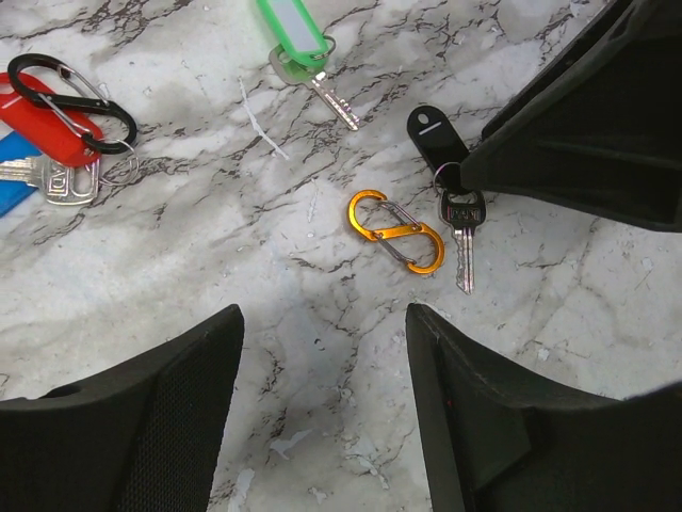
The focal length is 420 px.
Starting above the red tag at x=48, y=127, does the gripper need to move right in the image to reach the orange clip at x=394, y=230?
yes
If a vertical line is drawn on the image halfway between the blue tag at x=9, y=196 and the green-tagged key at x=290, y=26, is the blue tag at x=9, y=196 to its right or left?
left
If the image were wrongly displayed as its mirror image, which way would one look from the green-tagged key at x=290, y=26 to find the silver key at x=59, y=185, left or right?
right
